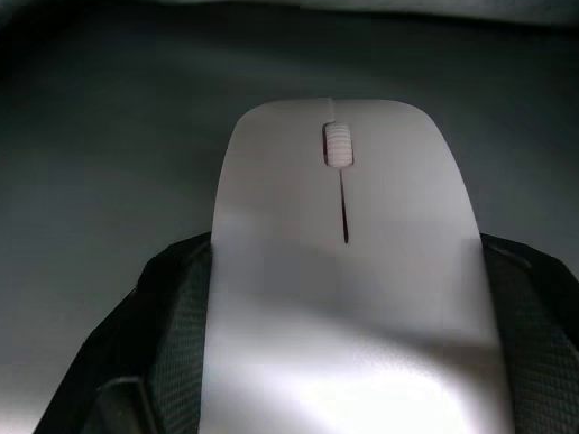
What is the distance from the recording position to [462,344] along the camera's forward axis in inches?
3.07

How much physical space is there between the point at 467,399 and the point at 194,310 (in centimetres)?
4.9

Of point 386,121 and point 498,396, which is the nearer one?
point 498,396

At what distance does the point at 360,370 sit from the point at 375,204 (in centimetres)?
3.5

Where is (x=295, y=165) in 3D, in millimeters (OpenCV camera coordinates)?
(1, -12, 102)

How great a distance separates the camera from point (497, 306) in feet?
0.271

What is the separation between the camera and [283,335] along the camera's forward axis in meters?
0.079

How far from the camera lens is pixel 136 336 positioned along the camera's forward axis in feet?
0.218

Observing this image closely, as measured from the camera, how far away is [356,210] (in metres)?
0.094

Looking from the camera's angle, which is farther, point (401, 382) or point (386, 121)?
point (386, 121)

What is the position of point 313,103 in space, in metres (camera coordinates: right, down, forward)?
(0.007, -0.031, 0.119)

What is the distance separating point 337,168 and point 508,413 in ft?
0.191

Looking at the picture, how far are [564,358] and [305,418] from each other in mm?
41

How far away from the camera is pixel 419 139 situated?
0.108 metres

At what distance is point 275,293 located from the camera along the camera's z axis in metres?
0.083

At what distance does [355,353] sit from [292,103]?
0.232 ft

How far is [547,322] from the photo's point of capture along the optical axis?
2.64 inches

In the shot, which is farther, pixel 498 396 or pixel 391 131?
pixel 391 131

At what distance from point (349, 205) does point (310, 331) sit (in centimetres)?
2.9

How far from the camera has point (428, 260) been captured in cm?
8.6

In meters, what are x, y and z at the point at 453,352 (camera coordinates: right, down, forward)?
(0.029, 0.024, 0.077)
